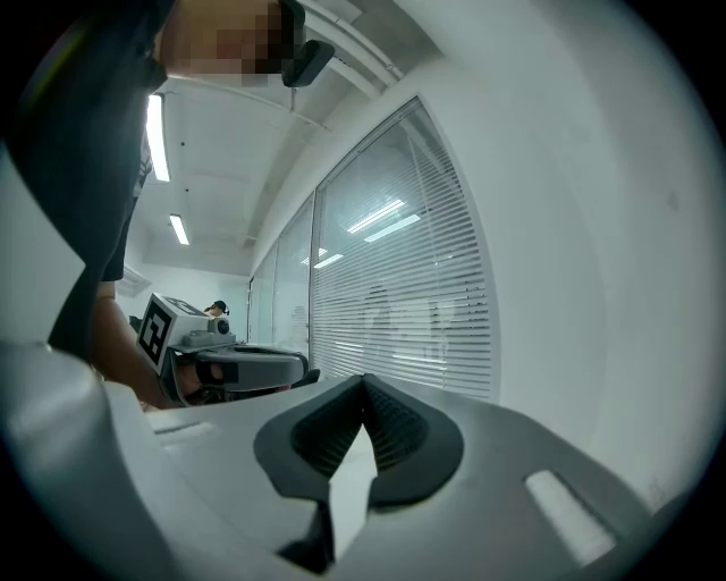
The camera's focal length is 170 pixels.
dist the point at x=304, y=289 to the point at x=322, y=173 (meters)? Tell me briefly.
Just about 1.06m.
Give the depth of the point at x=304, y=289 relative to the camera. Answer in meters. Tell me briefly.
1.30m from the camera.
Of the two, the point at x=482, y=252 and the point at x=261, y=241, which one is farther back? Answer in a sentence.
The point at x=261, y=241 is deeper.
What is the depth value of the point at x=466, y=191 (meters)? Tell me briefly.
Approximately 0.48m.
Compute the depth of the point at x=322, y=173 in camera coordinates. Answer in meters. Answer in a sentence.
The depth is 1.36m.
the depth at the point at x=351, y=204 (meters)? Tell me briefly.
About 0.99m from the camera.
Is the point at x=270, y=244 nearer than 3.6m to the camera or not?
Yes.
